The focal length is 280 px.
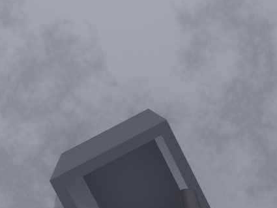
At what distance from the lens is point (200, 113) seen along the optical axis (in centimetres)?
23.2

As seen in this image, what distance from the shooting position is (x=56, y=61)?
21.0cm

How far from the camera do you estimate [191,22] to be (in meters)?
0.22

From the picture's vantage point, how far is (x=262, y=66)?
0.776ft

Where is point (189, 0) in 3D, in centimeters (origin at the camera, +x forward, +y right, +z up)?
(22.2, 4.1, 8.3)

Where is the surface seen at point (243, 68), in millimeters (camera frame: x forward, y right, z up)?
(234, 86, 29)

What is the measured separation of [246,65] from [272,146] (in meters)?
0.07

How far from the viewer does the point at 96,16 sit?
21.2 cm

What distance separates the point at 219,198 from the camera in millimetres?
242

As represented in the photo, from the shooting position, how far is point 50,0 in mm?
205

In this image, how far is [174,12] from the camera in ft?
0.72

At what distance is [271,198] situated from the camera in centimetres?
24.9

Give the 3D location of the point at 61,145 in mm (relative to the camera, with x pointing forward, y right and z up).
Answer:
(218, -61, -33)
